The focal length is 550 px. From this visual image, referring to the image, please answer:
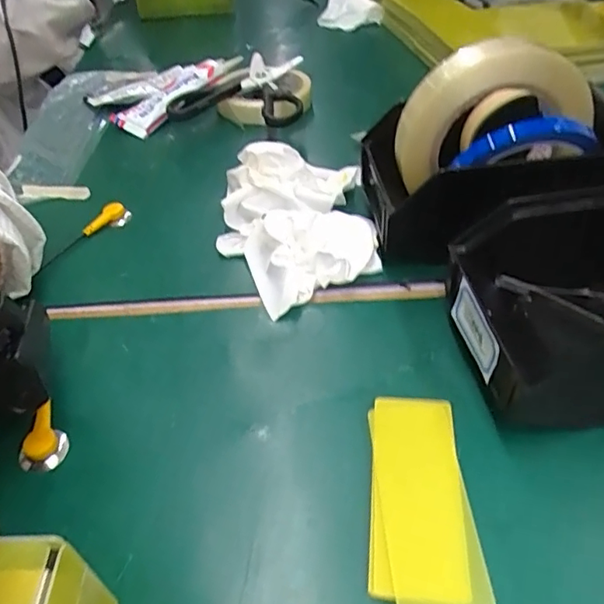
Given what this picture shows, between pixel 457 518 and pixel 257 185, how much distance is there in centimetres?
27.9

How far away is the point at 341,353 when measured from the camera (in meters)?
0.326

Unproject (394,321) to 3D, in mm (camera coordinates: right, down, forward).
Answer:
(58, 12, 345)

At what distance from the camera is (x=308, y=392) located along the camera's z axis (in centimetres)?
31.1

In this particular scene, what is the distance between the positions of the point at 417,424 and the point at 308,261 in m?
0.128

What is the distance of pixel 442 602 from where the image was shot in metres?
0.225

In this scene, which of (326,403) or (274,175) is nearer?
(326,403)

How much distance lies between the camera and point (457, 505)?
25.1cm

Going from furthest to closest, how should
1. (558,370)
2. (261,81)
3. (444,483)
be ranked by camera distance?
1. (261,81)
2. (558,370)
3. (444,483)

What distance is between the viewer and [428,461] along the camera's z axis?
26.7 cm

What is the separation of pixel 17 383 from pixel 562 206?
29.3 centimetres

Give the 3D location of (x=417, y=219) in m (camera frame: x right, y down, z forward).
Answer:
(0.076, -0.055, 0.362)

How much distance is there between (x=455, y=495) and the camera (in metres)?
0.255

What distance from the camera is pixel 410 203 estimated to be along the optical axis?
1.170ft

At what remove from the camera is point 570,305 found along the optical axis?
0.317 metres

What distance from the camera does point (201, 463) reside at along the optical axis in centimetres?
28.4

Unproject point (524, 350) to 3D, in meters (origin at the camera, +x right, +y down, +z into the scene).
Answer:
(0.137, 0.030, 0.339)

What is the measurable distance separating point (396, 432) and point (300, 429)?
0.051 m

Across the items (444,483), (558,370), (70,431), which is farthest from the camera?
(558,370)

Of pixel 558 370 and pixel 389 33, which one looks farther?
pixel 389 33

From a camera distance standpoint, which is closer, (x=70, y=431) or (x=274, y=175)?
(x=70, y=431)

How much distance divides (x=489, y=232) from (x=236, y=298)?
0.536 ft

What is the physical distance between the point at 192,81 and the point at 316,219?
12.33 inches
